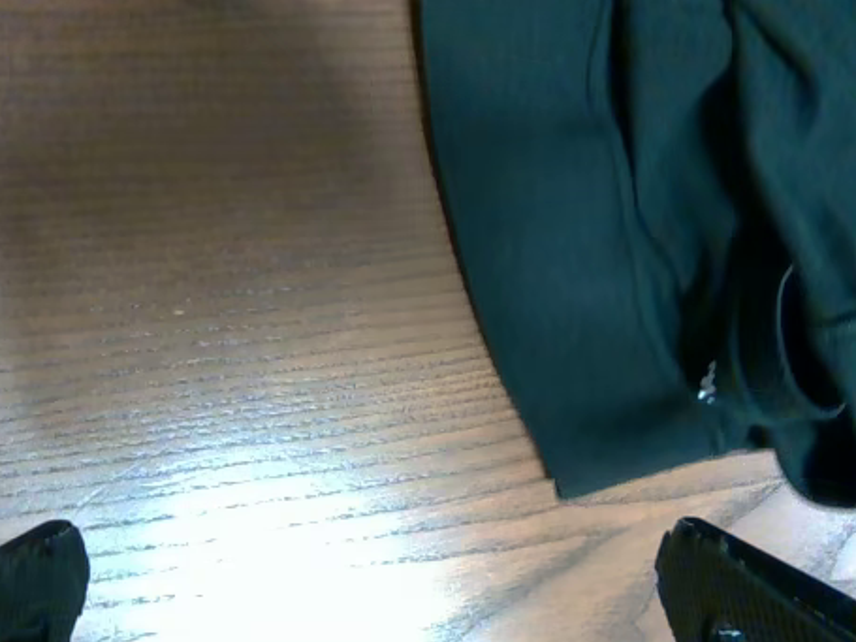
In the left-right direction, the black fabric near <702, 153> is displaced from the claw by 11.5 cm right.
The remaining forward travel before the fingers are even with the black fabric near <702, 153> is 14.8 cm.
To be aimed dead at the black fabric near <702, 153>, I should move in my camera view up.
